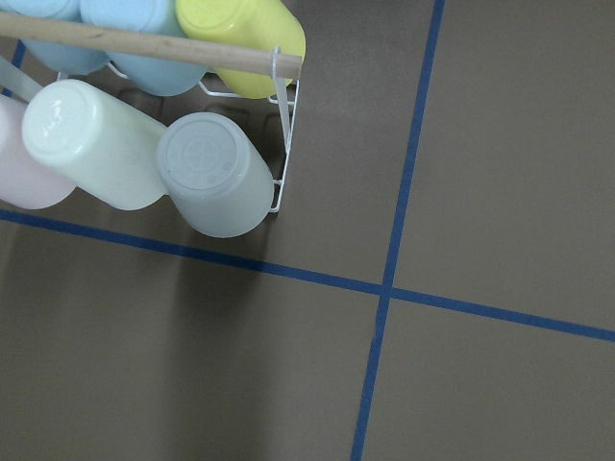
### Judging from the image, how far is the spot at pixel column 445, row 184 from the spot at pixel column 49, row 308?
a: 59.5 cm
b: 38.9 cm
b

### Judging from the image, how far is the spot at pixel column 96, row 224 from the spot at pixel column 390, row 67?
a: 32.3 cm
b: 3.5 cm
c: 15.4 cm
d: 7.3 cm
a

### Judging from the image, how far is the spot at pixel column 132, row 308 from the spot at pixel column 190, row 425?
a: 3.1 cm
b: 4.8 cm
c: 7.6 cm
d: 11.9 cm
d

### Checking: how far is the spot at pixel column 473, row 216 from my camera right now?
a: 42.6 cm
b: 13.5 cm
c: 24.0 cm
a

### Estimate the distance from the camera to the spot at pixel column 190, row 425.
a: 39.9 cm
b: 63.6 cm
a

